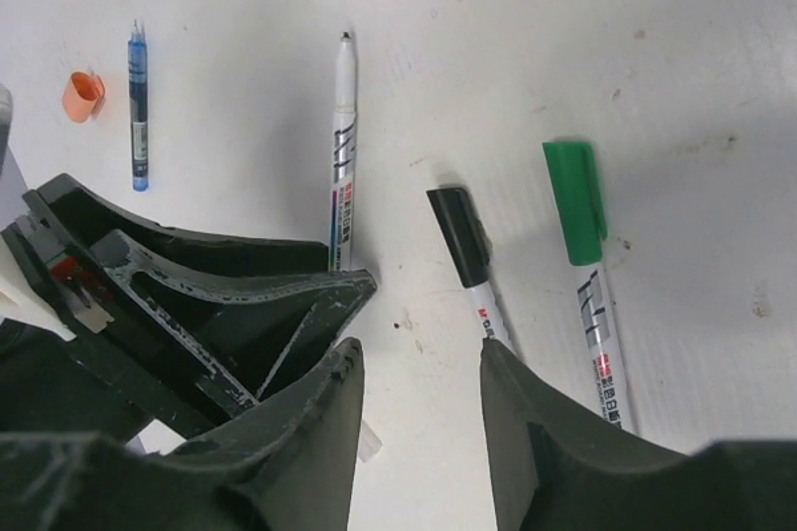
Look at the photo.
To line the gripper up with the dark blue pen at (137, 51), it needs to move 183 mm left.
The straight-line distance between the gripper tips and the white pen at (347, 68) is 140 mm.
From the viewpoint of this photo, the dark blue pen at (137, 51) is 325 mm away.
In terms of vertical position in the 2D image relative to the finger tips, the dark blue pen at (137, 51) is further up.
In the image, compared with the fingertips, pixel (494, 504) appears lower.
